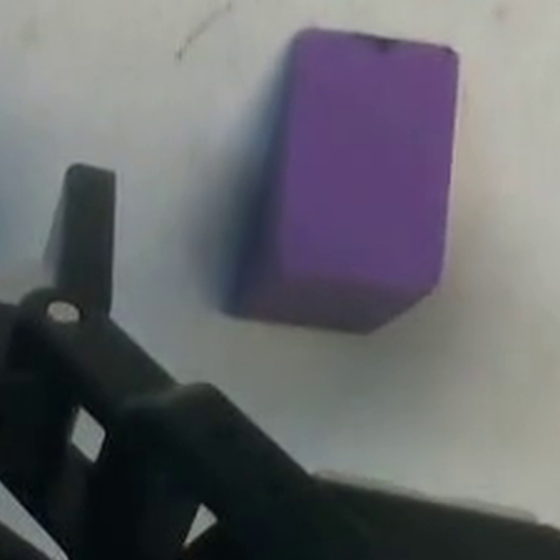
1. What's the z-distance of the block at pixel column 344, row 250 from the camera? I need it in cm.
25.3 cm
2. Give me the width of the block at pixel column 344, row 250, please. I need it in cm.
3.1 cm
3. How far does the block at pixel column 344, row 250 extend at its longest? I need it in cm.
5.3 cm
